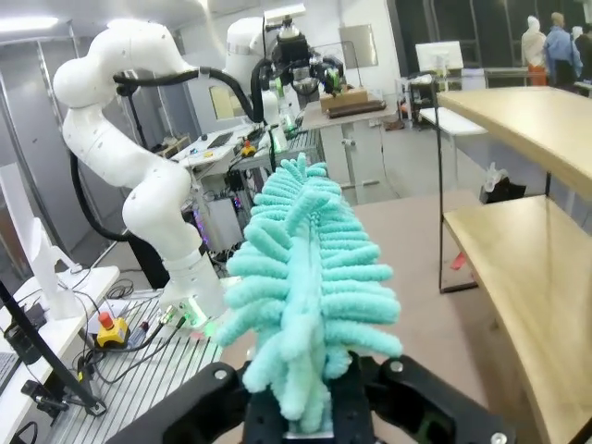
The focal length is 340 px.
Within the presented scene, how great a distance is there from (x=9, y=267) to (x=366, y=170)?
370.8cm

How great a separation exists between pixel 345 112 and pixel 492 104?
187.8cm

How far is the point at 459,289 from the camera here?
0.546 metres

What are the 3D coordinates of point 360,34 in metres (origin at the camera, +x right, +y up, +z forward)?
(1.178, 3.627, 5.328)

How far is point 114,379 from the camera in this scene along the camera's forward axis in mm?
700

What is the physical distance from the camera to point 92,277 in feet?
3.169

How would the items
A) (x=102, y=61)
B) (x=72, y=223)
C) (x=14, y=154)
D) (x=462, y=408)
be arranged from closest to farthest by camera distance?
(x=462, y=408)
(x=102, y=61)
(x=14, y=154)
(x=72, y=223)

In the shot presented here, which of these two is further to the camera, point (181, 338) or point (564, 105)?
point (181, 338)

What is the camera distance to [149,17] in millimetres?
3630

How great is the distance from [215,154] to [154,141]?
2.836m

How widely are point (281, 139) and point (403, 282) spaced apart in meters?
1.768

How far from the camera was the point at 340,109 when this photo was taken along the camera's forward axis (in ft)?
6.959

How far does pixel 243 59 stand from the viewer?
64.3 cm

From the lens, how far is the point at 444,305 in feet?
1.721

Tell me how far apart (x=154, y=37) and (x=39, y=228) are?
80.7 cm

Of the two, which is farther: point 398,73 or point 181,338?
point 398,73

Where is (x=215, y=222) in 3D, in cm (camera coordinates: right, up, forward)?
(-61.6, 6.9, 250.5)

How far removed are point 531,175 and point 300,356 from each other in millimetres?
3184

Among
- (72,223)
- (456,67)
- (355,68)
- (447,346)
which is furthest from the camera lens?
(355,68)

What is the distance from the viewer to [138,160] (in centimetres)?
69.4

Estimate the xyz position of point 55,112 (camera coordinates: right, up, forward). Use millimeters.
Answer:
(-2502, 1235, 2652)

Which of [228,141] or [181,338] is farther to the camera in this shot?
[228,141]

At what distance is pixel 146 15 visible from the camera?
11.514ft
